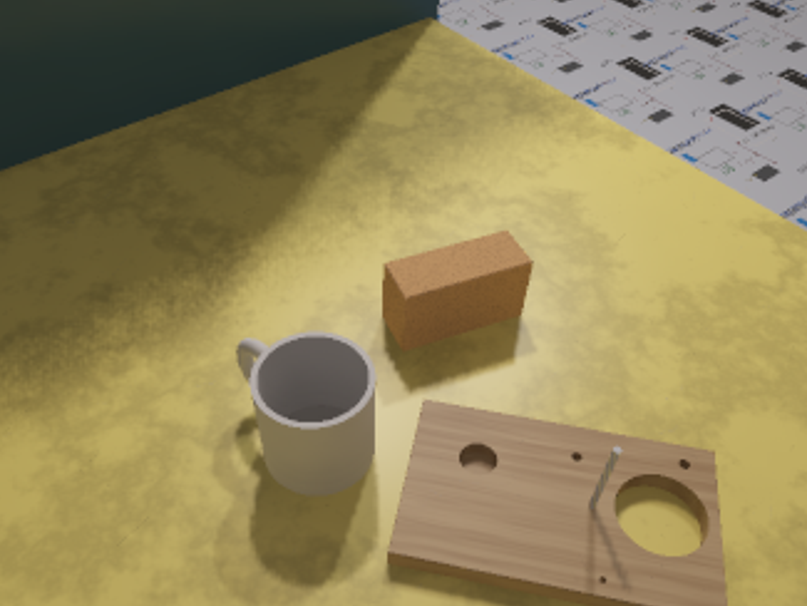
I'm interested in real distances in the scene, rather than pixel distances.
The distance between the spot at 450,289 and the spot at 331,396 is 11 cm.
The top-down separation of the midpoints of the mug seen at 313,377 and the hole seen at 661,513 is 21 cm.
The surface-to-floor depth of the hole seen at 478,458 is 1 cm.
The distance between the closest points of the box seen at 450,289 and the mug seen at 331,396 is 6 cm.
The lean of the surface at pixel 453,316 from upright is 0 degrees.
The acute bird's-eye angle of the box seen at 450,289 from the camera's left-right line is 24 degrees.
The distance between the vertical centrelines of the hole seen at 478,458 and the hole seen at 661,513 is 11 cm.
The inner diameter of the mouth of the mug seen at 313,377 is 6 cm.
